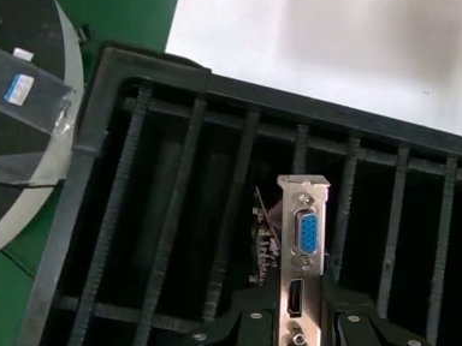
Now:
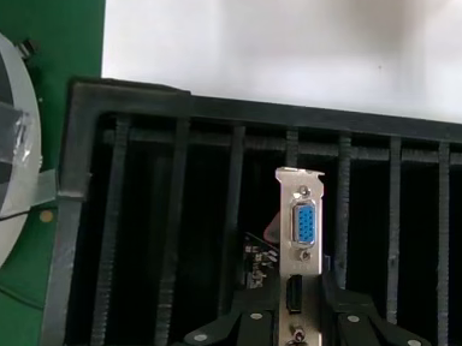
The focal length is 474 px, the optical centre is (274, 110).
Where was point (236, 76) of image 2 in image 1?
[288, 76]
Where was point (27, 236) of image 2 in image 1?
[47, 209]
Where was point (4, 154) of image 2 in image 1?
[45, 124]
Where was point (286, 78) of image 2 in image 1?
[336, 87]
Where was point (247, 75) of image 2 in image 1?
[299, 77]
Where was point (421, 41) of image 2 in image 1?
out of view
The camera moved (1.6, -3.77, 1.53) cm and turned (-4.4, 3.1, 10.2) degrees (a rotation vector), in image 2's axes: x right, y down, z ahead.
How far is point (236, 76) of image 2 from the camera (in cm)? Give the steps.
In image 1: (288, 76)
Lens distortion: small
Without the rotation = (288, 76) rotated by (4.4, -3.1, -10.2) degrees = (253, 40)
Shift in y = 40 − 76 = -36 px
Pixels from centre = 40 − 110 = -70 px
Depth = (focal length × move down − pixels from centre × move ahead) / shift = (474 × (-3.77) − (-70) × 1.53) / (-36) = (-1786.98 − (-107.1)) / (-36) = -1679.88 / (-36) = 46.7 cm
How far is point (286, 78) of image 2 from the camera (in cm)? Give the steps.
In image 1: (336, 87)
Lens distortion: small
Without the rotation = (336, 87) rotated by (4.4, -3.1, -10.2) degrees = (302, 42)
Shift in y = 42 − 78 = -36 px
Pixels from centre = 42 − 110 = -68 px
Depth = (focal length × move down − pixels from centre × move ahead) / shift = (474 × (-3.77) − (-68) × 1.53) / (-36) = (-1786.98 − (-104.04)) / (-36) = -1682.94 / (-36) = 46.7 cm
